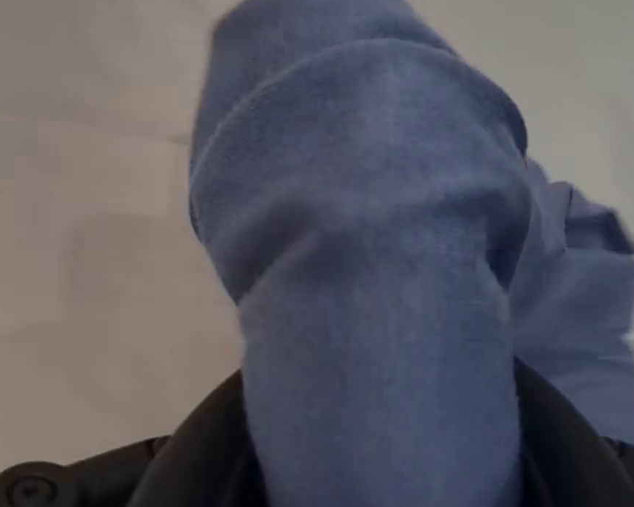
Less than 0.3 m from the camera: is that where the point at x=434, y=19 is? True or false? true
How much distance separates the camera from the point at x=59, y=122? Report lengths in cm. That's 14.9 cm.
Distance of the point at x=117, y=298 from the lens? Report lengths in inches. I'd estimate 5.6 in.
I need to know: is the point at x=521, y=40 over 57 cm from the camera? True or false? false
